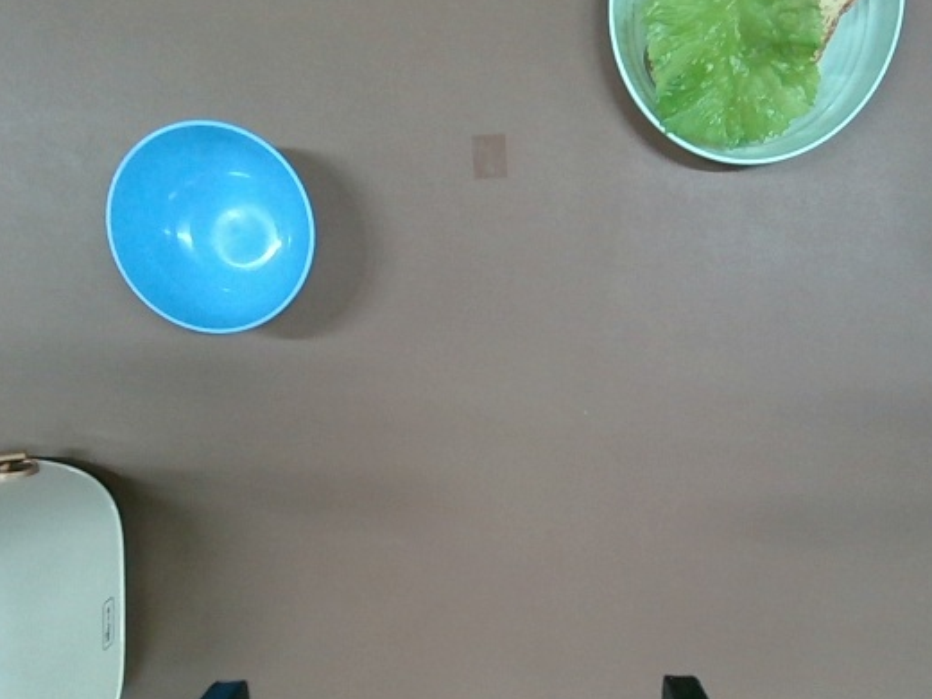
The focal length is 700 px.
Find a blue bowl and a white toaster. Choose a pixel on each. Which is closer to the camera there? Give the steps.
Blue bowl: at (208, 210), depth ≈ 48.9 cm
White toaster: at (22, 529), depth ≈ 44.2 cm
Depths: 44.2 < 48.9
Closer: white toaster
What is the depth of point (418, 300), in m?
0.52
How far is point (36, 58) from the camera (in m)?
0.47
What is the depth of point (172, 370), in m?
0.53
